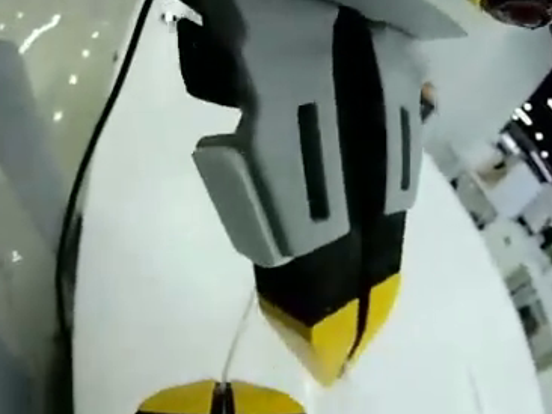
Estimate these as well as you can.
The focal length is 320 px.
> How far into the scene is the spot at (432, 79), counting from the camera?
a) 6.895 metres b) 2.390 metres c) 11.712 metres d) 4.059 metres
b) 2.390 metres
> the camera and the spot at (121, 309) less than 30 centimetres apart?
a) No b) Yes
b) Yes
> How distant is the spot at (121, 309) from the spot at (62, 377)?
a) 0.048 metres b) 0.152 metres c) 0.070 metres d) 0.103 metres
c) 0.070 metres
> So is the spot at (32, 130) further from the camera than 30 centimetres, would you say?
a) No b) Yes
a) No
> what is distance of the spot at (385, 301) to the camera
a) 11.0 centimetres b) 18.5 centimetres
a) 11.0 centimetres
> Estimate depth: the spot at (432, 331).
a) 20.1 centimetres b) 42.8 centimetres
b) 42.8 centimetres
